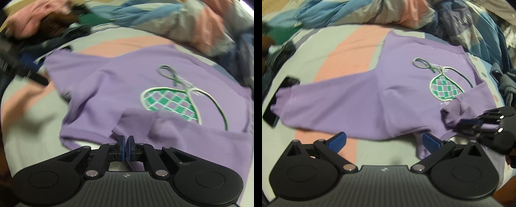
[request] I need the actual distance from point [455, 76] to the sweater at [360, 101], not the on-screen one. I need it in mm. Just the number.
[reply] 310
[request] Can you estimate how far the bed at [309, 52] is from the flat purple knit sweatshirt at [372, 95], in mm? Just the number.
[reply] 302
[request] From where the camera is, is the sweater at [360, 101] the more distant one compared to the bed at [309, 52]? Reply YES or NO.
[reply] NO
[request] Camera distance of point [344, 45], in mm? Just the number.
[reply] 356
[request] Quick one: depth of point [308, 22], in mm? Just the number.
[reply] 444
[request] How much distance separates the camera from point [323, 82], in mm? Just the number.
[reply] 247
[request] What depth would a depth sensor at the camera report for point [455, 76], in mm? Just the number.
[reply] 331
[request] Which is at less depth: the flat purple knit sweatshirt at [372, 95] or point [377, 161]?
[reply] point [377, 161]
